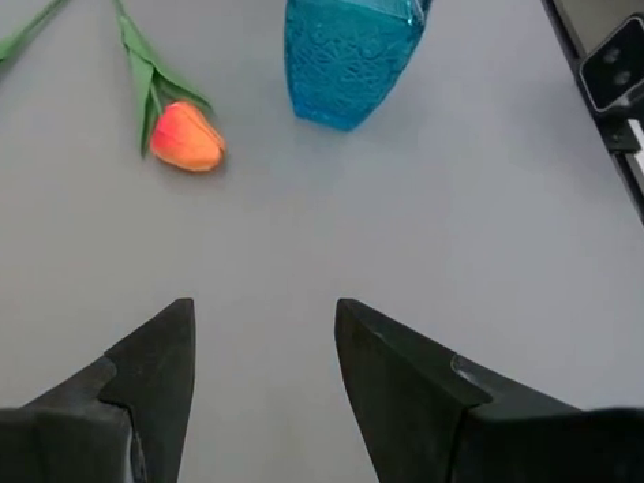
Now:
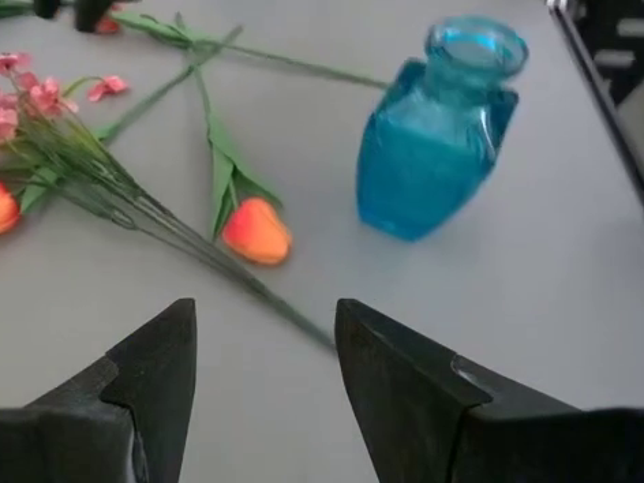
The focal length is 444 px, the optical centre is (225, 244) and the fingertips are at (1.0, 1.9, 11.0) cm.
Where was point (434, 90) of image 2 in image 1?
out of view
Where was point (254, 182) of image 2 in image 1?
[176, 84]
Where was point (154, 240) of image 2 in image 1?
[80, 163]
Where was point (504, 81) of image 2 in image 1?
out of view
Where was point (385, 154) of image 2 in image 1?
[310, 34]
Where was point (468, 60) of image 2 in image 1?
out of view
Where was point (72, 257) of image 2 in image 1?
out of view
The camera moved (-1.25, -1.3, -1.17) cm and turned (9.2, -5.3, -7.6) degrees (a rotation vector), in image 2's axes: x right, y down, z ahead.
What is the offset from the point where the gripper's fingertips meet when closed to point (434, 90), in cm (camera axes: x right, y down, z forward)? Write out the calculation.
Match in image 1: out of view, so can't triangulate
Depth by eye ≈ 22.1 cm
Right of the camera ≈ 10.5 cm
Down from the camera ≈ -7.8 cm
From the fingertips = (right, down, depth) - fingertips = (10.5, -7.8, 22.1) - (1.0, 1.9, 11.0) = (9.5, -9.7, 11.1) cm
Between the fingers? no
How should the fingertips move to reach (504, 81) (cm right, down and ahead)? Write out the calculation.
Match in image 1: out of view, so can't triangulate
Depth by eye ≈ 20.4 cm
Right of the camera ≈ 13.0 cm
Down from the camera ≈ -7.6 cm
From the fingertips = (right, down, depth) - fingertips = (13.0, -7.6, 20.4) - (1.0, 1.9, 11.0) = (12.0, -9.5, 9.4) cm
Between the fingers? no
